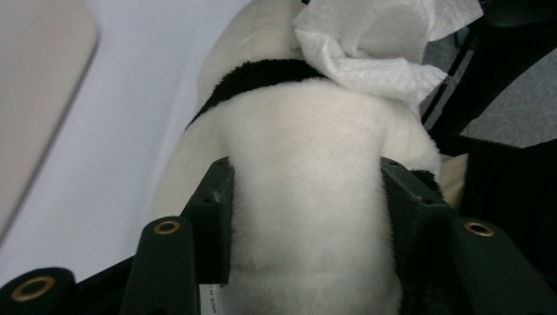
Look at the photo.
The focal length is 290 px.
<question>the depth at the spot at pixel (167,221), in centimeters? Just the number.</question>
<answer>6.8</answer>
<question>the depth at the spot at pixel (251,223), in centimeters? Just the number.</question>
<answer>8.8</answer>
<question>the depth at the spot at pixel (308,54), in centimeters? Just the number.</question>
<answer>10.8</answer>
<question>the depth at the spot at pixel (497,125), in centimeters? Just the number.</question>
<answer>104.5</answer>
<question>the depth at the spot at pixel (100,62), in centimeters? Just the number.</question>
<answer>26.1</answer>
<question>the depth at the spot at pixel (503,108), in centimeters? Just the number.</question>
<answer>107.3</answer>
